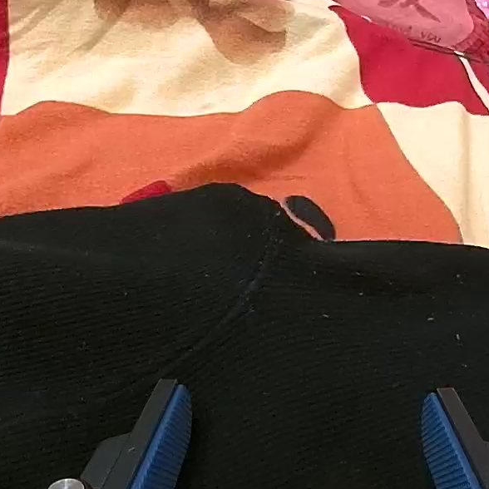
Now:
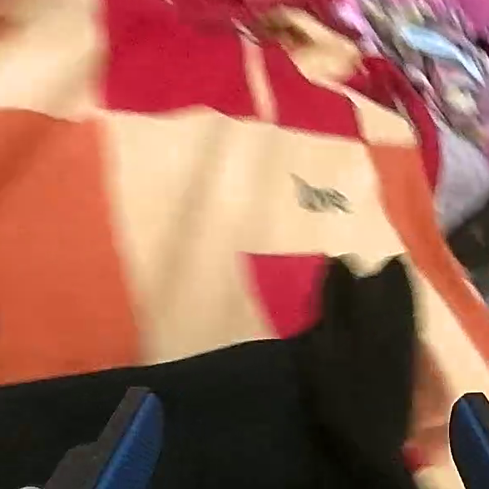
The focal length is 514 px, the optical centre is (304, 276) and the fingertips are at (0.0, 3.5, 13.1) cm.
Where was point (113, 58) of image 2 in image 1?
[366, 67]
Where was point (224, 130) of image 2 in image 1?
[468, 123]
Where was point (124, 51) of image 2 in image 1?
[374, 61]
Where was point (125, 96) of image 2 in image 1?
[385, 93]
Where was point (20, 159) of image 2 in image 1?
[319, 130]
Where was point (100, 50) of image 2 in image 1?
[356, 59]
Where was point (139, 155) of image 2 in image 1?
[413, 133]
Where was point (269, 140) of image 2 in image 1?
out of view
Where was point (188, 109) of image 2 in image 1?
[438, 104]
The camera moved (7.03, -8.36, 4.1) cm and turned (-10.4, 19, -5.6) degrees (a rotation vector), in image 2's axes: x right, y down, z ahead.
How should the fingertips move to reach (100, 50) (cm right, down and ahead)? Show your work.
Match in image 1: (356, 59)
Lens distortion: too large to triangulate
Estimated depth ≈ 27.3 cm
Right of the camera ≈ -12.4 cm
Down from the camera ≈ -13.8 cm
Offset = (right, down, depth) − fingertips = (-12.4, -13.8, 27.3) − (0.0, 3.5, 13.1) = (-12.4, -17.3, 14.2) cm
Would closing now pinch that exact spot? no
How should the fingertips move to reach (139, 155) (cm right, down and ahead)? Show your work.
Match in image 1: (413, 133)
Lens distortion: too large to triangulate
Estimated depth ≈ 27.1 cm
Right of the camera ≈ -9.2 cm
Down from the camera ≈ -6.7 cm
Offset = (right, down, depth) − fingertips = (-9.2, -6.7, 27.1) − (0.0, 3.5, 13.1) = (-9.2, -10.2, 14.0) cm
Would closing now pinch that exact spot? no
